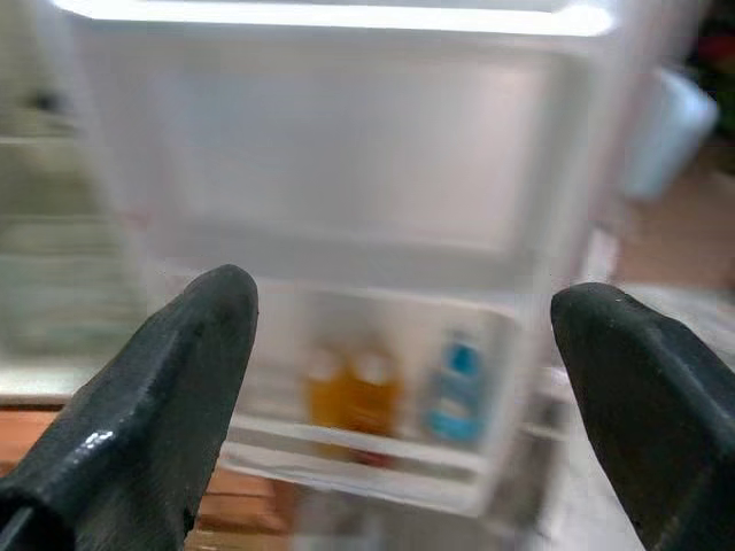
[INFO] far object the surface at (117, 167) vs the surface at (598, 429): surface at (117, 167)
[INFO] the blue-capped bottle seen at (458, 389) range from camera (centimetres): 48.5
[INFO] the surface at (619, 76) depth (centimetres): 23.8
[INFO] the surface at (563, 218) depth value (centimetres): 30.0
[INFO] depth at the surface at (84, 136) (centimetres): 33.2
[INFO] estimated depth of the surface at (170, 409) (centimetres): 6.2
